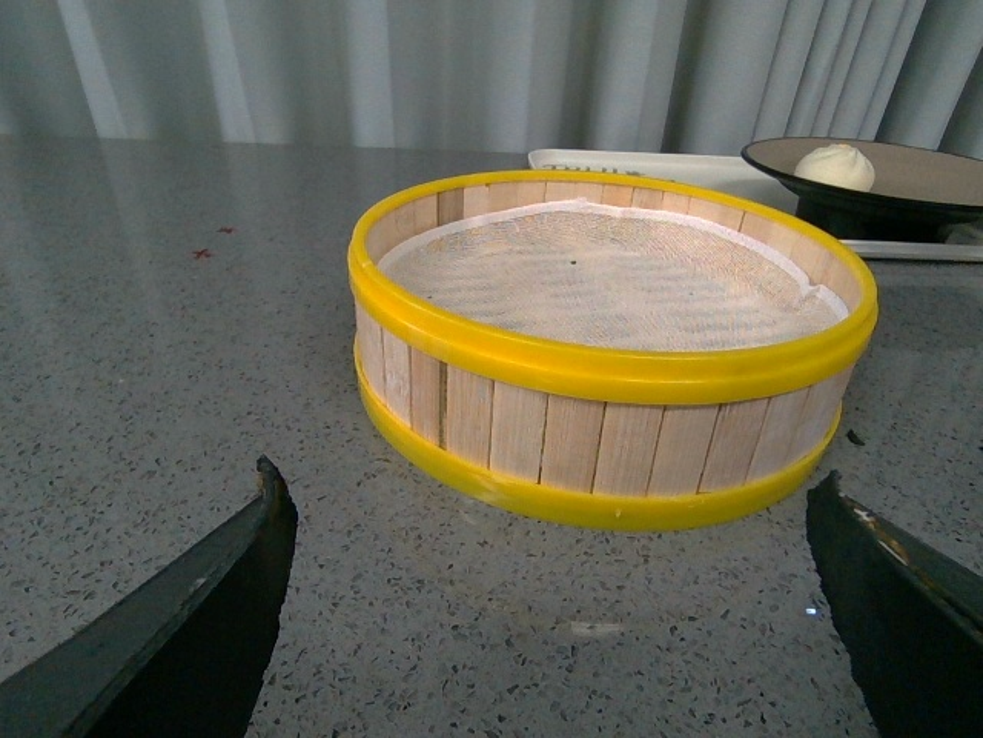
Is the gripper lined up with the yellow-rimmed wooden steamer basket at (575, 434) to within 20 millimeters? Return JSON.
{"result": false}
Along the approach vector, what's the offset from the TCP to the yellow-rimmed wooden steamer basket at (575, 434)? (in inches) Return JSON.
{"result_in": 3.0}
